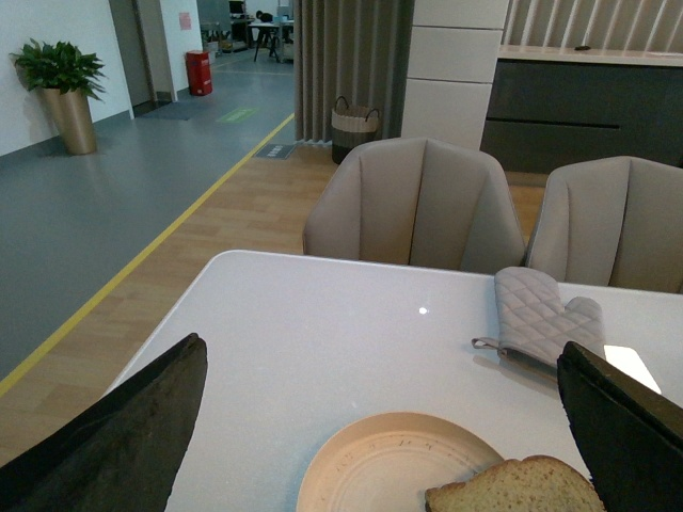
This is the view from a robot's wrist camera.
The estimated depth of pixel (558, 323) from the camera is twenty-five inches.
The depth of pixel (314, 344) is twenty-five inches.
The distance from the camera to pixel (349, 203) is thirty-five inches.
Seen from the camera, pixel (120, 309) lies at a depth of seventy inches.
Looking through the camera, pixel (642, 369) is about twenty-three inches away.
